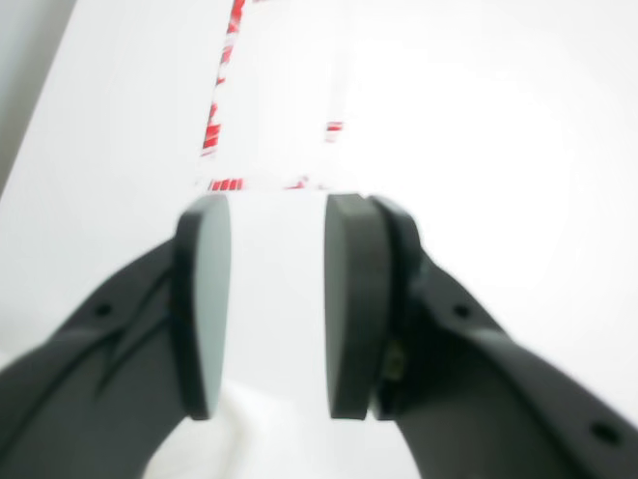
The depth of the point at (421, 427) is 4 inches.
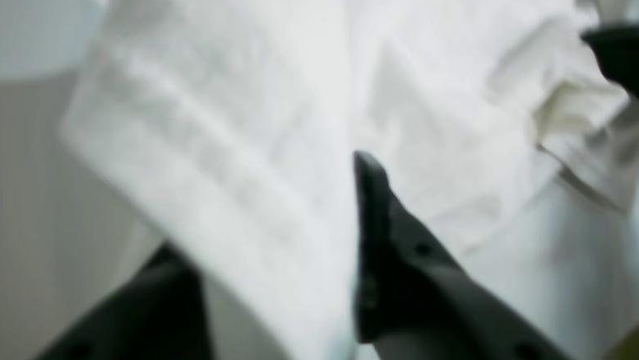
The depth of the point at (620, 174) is 13 inches.
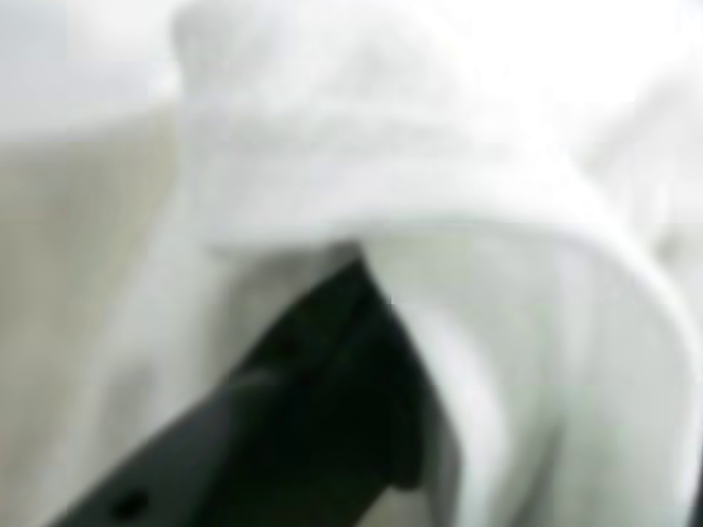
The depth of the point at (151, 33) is 7 inches.
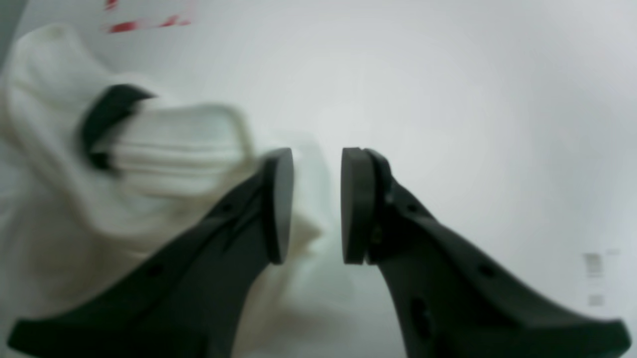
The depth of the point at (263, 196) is 4 inches.
